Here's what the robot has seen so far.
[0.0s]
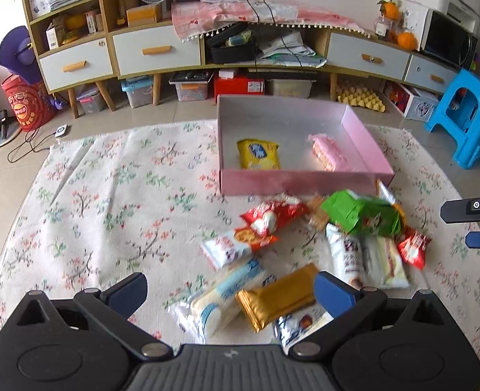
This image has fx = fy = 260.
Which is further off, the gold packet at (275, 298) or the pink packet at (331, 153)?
the pink packet
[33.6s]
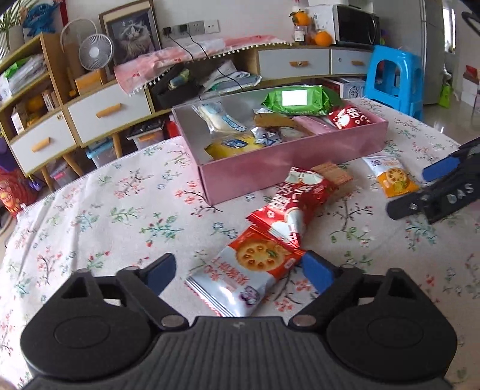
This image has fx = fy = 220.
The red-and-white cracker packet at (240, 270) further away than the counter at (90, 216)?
no
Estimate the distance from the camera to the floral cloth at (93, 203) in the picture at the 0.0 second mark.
12.5 inches
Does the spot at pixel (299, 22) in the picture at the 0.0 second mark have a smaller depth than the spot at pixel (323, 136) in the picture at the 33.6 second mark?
no
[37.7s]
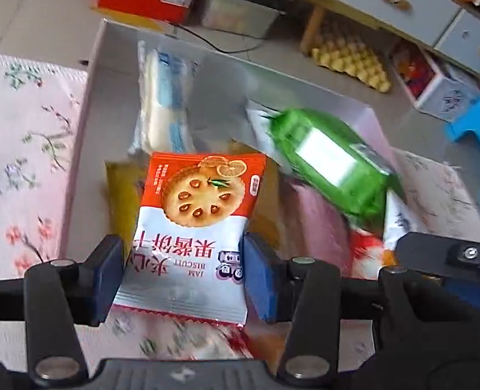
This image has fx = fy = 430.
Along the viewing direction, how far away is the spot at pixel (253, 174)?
6.2 inches
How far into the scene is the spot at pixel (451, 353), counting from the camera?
2.6 inches
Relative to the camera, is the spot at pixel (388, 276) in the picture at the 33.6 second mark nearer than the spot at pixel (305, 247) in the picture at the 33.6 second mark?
yes
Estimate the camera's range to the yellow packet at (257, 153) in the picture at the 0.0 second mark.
13.9 inches
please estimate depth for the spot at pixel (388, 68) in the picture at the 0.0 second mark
39.7 inches
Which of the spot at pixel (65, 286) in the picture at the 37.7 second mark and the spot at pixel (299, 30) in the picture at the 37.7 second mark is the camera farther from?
the spot at pixel (299, 30) in the picture at the 37.7 second mark
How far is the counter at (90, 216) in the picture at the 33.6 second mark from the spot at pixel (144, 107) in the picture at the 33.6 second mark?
31.7 inches
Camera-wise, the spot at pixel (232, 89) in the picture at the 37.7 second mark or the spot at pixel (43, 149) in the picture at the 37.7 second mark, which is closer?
the spot at pixel (43, 149) in the picture at the 37.7 second mark
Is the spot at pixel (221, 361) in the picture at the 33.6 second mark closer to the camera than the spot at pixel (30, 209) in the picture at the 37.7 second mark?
yes
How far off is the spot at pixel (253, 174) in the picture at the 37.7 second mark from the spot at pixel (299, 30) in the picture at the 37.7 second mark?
47.1 inches
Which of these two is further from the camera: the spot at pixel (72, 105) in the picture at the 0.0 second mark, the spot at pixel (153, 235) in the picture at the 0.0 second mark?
the spot at pixel (72, 105) in the picture at the 0.0 second mark
